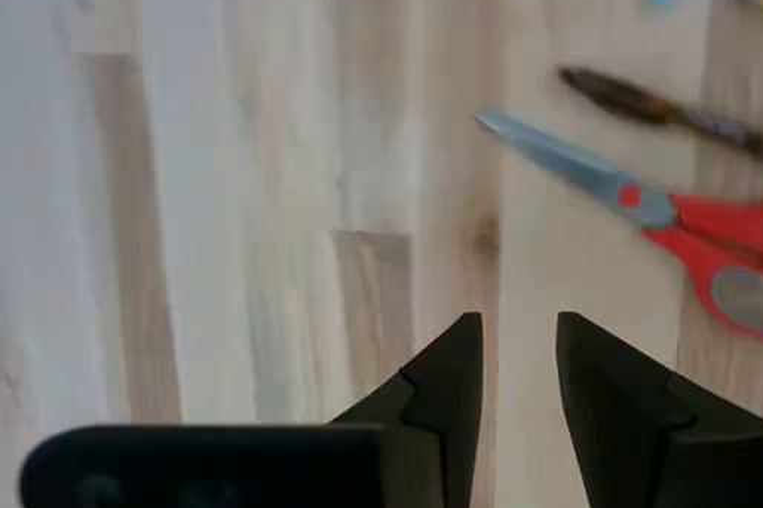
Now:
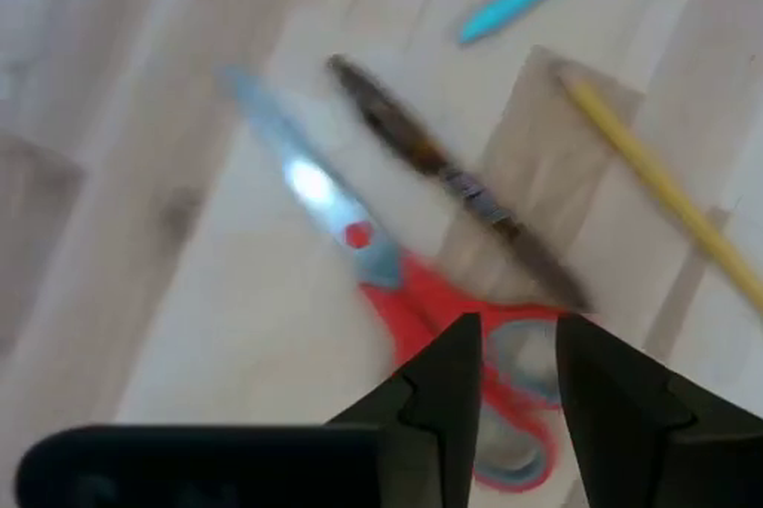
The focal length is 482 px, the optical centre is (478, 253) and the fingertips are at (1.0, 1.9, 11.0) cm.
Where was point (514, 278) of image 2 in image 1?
out of view
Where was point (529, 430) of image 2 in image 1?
out of view
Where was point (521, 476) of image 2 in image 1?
out of view
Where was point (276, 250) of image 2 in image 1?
[568, 234]
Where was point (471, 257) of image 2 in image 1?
[722, 174]
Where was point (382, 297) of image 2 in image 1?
[663, 236]
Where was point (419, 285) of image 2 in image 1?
[689, 214]
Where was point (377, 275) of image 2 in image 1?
[654, 220]
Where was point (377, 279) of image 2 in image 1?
[655, 223]
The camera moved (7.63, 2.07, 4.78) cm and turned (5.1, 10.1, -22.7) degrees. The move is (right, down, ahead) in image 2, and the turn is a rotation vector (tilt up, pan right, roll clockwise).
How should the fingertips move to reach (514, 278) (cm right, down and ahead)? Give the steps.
In image 1: out of view, so can't triangulate
Depth ≈ 19.0 cm
Right of the camera = (x - centre x) * depth / focal length = (514 - 478) * 19.0 / 482 = 1.4 cm
Down from the camera = (y - centre y) * depth / focal length = (278 - 253) * 19.0 / 482 = 1.0 cm
Offset = (right, down, depth) - fingertips = (1.4, 1.0, 19.0) - (1.0, 1.9, 11.0) = (0.4, -0.9, 8.0) cm
Between the fingers? no
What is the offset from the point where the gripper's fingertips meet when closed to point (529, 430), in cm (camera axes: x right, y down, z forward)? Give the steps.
In image 1: out of view, so can't triangulate
Depth ≈ 18.3 cm
Right of the camera = (x - centre x) * depth / focal length = (529 - 478) * 18.3 / 482 = 1.9 cm
Down from the camera = (y - centre y) * depth / focal length = (430 - 253) * 18.3 / 482 = 6.7 cm
Offset = (right, down, depth) - fingertips = (1.9, 6.7, 18.3) - (1.0, 1.9, 11.0) = (0.9, 4.8, 7.3) cm
Between the fingers? no
